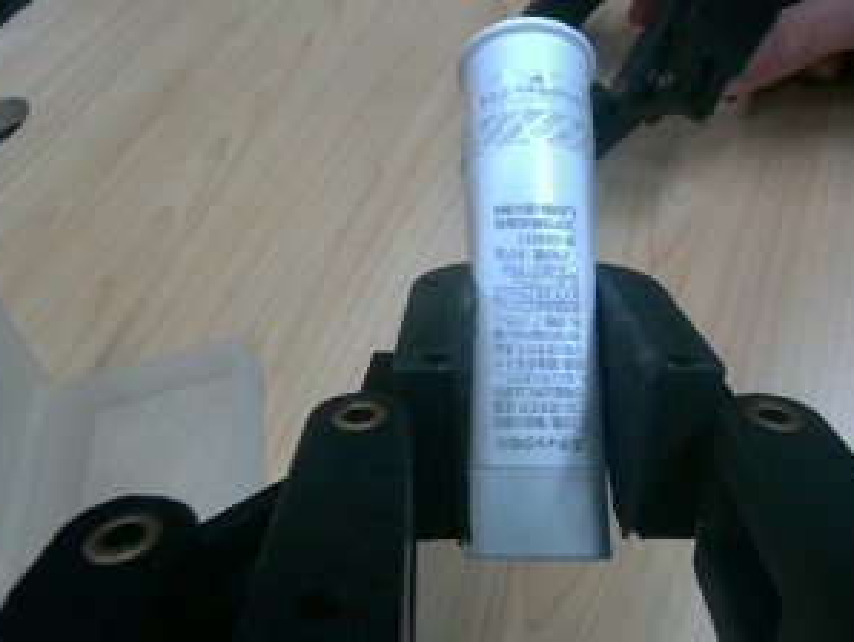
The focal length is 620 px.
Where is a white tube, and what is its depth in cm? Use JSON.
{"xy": [531, 267], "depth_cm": 9.9}
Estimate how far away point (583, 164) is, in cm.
11.0
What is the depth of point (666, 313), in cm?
8.8
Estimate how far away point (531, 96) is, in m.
0.110
